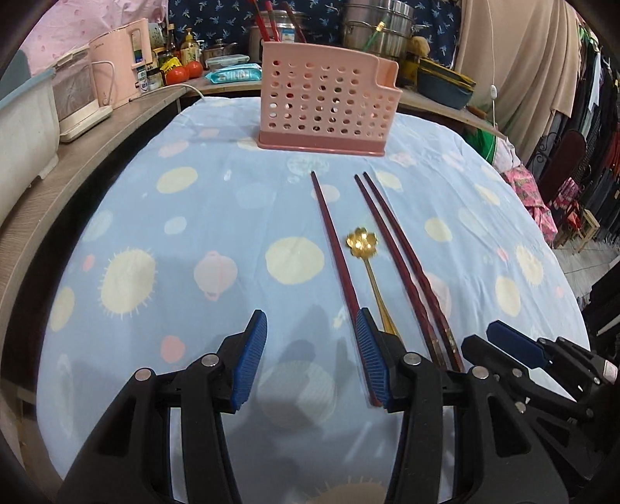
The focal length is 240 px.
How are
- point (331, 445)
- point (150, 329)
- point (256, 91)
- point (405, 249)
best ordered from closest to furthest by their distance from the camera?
point (331, 445) → point (150, 329) → point (405, 249) → point (256, 91)

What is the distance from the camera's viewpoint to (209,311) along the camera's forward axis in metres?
0.15

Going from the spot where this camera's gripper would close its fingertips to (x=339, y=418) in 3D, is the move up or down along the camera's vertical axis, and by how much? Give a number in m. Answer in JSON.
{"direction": "down", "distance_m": 0.066}

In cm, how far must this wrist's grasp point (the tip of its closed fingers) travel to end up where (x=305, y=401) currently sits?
5.7

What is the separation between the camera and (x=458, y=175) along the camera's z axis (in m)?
0.31

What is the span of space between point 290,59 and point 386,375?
297mm

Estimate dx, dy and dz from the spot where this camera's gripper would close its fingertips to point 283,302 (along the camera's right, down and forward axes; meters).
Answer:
(-0.019, 0.001, 0.035)

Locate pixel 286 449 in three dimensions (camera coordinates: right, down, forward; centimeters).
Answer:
(-1.4, 11.6, 10.3)

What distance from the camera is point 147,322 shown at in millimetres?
139

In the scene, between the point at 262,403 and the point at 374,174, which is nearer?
the point at 262,403

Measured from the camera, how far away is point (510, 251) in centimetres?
22.2

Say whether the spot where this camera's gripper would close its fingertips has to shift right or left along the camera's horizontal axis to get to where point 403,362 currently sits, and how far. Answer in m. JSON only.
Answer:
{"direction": "right", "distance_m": 0.033}

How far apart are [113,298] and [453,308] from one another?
11.23 inches

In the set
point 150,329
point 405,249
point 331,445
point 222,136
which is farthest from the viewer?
point 222,136

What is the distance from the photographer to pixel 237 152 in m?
0.28

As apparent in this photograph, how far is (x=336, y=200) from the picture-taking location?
0.24 meters

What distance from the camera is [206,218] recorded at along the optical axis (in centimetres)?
20.7

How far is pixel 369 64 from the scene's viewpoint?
0.698 ft

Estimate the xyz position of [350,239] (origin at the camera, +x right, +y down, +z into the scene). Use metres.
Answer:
(0.034, -0.010, 0.199)

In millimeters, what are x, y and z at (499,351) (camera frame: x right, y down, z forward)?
(113, 60, 100)

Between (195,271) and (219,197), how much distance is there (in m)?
0.09

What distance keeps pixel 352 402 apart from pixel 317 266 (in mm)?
105

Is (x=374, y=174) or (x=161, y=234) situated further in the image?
(x=374, y=174)

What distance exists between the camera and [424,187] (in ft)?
0.91

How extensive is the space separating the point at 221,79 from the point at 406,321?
727mm

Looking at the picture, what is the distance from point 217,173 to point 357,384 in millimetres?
252

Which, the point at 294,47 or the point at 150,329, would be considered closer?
the point at 150,329
